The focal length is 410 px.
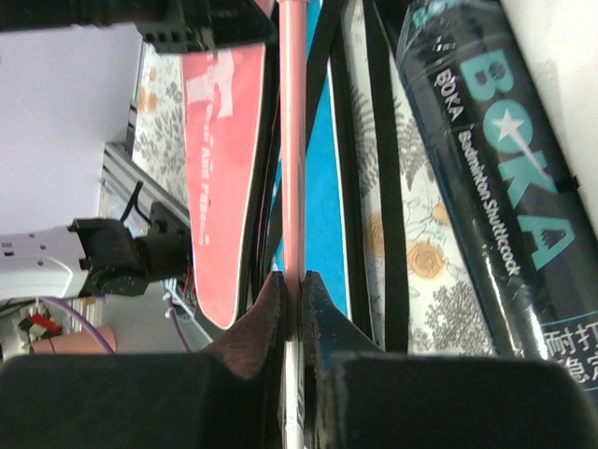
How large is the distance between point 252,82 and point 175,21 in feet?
0.320

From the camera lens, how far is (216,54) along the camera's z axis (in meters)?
0.395

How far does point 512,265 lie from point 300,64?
16.1 centimetres

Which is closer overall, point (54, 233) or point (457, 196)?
point (457, 196)

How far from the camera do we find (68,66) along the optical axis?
0.626 metres

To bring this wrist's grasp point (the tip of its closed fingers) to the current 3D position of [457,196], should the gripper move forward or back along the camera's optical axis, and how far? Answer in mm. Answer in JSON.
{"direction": "forward", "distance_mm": 79}

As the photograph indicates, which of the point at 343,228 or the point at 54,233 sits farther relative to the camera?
the point at 54,233

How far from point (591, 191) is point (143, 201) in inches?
22.84

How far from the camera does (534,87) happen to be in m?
0.207

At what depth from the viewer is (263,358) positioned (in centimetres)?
7.1

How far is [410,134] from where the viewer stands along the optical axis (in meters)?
0.308

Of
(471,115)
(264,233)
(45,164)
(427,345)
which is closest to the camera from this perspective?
(471,115)

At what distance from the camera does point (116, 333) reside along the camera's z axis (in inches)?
30.40

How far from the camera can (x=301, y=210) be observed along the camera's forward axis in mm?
122

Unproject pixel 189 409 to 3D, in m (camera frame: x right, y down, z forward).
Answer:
(-0.008, 0.014, 0.031)

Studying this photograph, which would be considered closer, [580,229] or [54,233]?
[580,229]

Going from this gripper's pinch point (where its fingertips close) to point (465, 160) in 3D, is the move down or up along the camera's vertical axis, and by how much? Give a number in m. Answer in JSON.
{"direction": "up", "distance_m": 0.055}

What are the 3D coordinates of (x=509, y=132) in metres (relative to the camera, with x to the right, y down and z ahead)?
(0.108, -0.047, 0.207)

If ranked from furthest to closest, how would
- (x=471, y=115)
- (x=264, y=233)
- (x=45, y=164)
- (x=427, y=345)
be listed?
1. (x=45, y=164)
2. (x=264, y=233)
3. (x=427, y=345)
4. (x=471, y=115)

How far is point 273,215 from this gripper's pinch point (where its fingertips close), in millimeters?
225

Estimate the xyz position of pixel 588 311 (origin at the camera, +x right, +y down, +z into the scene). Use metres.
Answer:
(0.137, 0.041, 0.189)

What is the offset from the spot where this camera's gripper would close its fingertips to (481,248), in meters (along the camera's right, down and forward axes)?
(0.101, -0.007, 0.072)

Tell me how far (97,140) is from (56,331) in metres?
0.594

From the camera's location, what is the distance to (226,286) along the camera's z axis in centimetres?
40.4

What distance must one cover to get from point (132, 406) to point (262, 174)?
0.341 m

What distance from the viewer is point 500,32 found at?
0.212m

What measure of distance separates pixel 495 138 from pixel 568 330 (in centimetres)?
10.1
